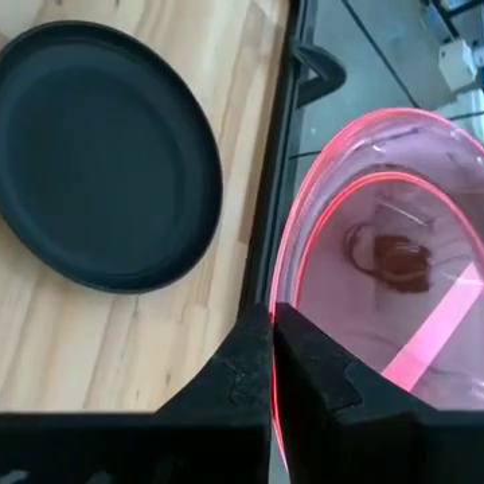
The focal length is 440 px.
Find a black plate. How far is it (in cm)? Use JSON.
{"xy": [98, 156], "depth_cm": 32.0}
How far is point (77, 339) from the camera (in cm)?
29.6
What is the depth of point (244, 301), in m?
0.42
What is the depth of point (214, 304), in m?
0.40
